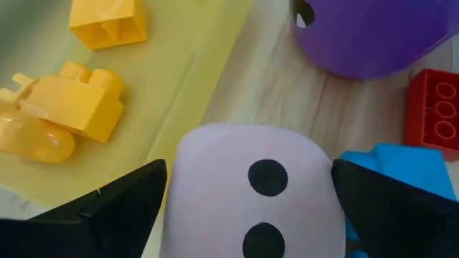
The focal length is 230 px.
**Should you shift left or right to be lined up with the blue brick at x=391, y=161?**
right

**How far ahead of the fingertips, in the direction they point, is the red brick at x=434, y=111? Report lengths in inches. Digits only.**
2.5

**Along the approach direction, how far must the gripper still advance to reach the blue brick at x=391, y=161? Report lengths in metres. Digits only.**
0.033

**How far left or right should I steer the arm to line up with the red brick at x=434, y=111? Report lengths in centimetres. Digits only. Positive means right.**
13.5

